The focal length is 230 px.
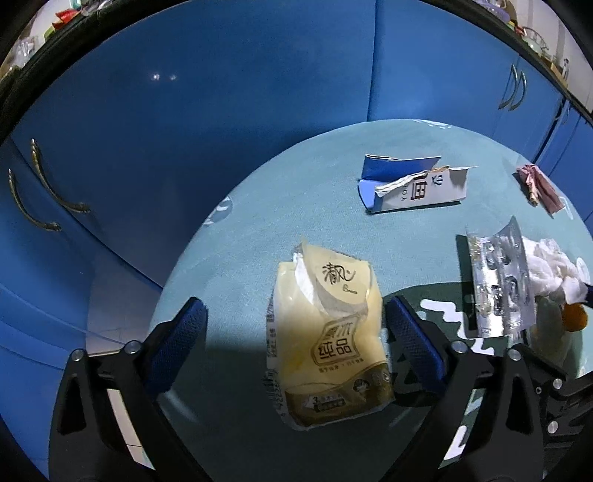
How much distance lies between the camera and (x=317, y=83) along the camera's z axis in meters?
0.177

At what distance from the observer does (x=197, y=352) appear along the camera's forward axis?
10.7 centimetres

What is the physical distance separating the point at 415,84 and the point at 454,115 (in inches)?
4.77

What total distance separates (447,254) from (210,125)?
0.703 feet

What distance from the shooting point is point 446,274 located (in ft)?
0.390

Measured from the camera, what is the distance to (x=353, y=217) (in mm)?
148

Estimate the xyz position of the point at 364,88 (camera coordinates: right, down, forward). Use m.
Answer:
(0.072, -0.157, 0.194)

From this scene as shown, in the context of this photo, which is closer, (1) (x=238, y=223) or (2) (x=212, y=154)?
(1) (x=238, y=223)

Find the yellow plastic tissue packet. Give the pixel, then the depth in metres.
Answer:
(326,334), 0.080 metres

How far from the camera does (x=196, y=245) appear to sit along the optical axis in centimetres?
14.8

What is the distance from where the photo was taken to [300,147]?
201mm

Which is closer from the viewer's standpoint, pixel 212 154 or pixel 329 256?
pixel 329 256

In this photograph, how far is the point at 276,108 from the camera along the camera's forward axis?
187 mm

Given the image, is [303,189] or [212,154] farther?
[212,154]

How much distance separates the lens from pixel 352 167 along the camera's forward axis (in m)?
0.177

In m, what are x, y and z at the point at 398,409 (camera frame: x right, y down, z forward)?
(0.052, 0.085, 0.082)

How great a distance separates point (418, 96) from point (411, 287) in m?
0.244

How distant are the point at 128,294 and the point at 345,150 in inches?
16.63
